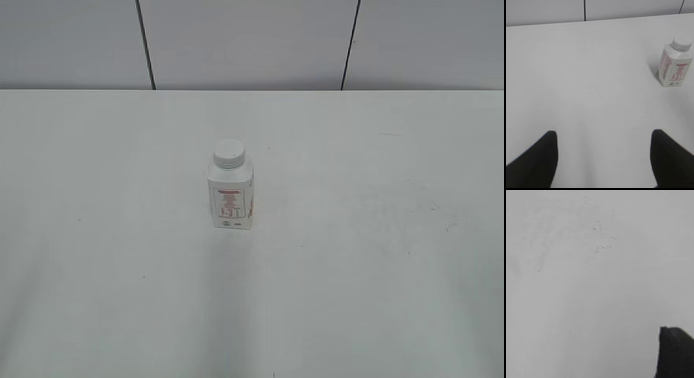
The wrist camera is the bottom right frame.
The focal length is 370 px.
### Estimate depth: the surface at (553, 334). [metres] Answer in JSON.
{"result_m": 0.369}

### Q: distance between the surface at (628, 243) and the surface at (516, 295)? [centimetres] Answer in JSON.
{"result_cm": 15.1}

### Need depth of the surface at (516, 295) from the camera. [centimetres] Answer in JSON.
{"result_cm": 39.2}

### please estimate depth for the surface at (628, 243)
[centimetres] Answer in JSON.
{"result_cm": 45.0}

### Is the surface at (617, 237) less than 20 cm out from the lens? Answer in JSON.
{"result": false}

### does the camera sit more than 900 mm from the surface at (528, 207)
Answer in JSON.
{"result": false}

